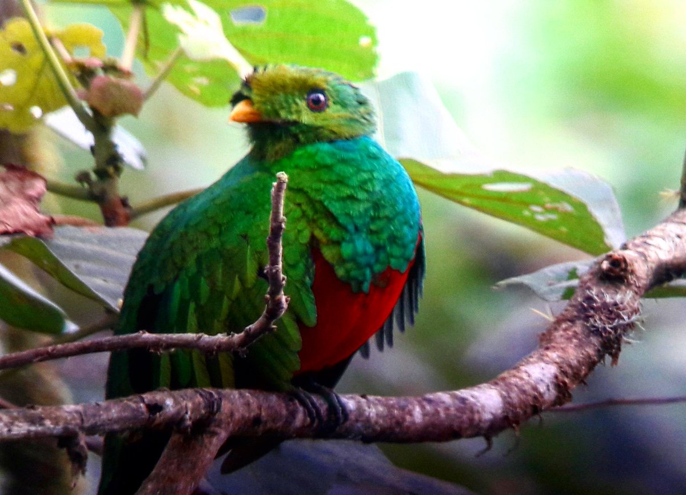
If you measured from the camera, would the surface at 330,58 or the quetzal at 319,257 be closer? The quetzal at 319,257.
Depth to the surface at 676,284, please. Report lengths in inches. 20.8 inches.
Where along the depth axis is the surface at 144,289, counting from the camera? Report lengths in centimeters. 44.0 centimeters.
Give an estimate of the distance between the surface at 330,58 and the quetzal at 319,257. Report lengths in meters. 0.172 meters.
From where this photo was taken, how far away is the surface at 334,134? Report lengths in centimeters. 47.3 centimeters.
